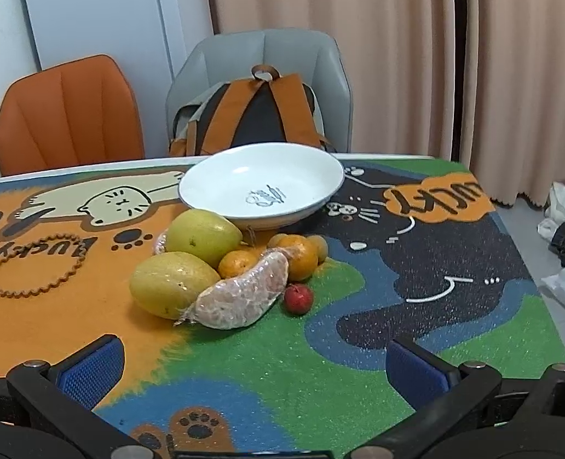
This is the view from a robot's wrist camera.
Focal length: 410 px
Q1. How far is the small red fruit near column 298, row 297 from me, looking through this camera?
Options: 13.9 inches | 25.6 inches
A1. 13.9 inches

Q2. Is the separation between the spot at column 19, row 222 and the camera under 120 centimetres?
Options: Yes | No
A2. Yes

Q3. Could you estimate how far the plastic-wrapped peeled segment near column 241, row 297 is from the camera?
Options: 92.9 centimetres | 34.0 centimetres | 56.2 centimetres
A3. 34.0 centimetres

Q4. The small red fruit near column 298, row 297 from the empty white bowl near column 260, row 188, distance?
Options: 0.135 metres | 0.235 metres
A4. 0.235 metres

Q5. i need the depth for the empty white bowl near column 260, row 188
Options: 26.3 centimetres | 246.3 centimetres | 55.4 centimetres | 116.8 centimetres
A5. 55.4 centimetres

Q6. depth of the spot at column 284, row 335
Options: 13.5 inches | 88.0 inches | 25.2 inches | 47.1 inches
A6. 13.5 inches

